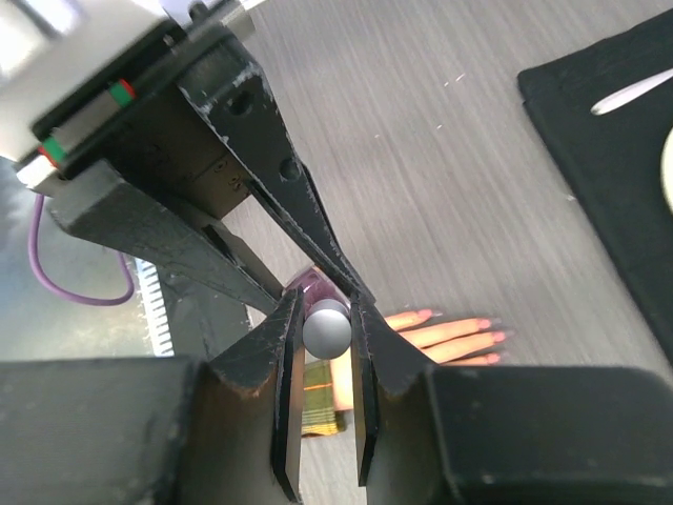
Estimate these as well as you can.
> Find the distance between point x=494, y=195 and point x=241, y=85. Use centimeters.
Approximately 38.1 centimeters.
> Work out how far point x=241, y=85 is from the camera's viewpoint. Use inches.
Approximately 4.4 inches.
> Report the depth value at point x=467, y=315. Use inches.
Approximately 16.6 inches.
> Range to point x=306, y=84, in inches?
Approximately 20.7 inches.
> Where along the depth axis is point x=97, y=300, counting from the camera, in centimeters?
Approximately 40.0 centimeters.
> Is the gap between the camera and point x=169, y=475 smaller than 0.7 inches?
Nope.
